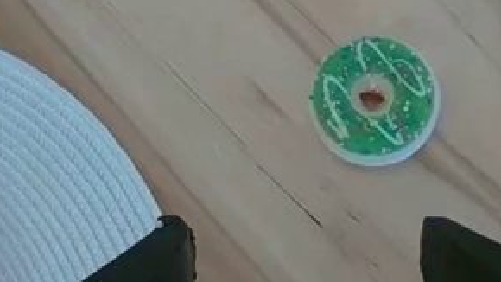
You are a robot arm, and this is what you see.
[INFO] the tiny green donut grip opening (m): 0.05
